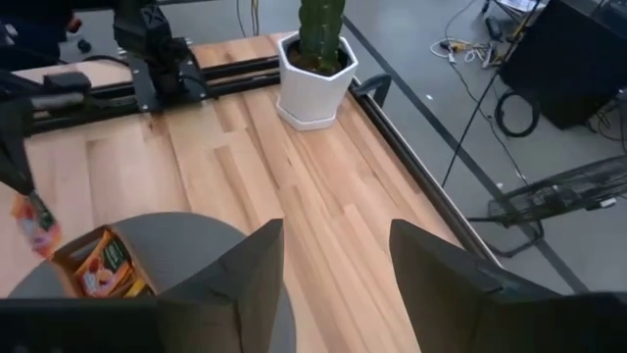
### vertical gripper-frame offset to the orange-red tea sachet at x=35, y=232?
3.8 in down

### How far ahead of the fingertips, in the direction they point, is the orange-red tea sachet at x=35, y=232?
6.5 in

### How far to the left or right of where the gripper is pointing is the orange-red tea sachet at x=35, y=232?
10.7 in to the left

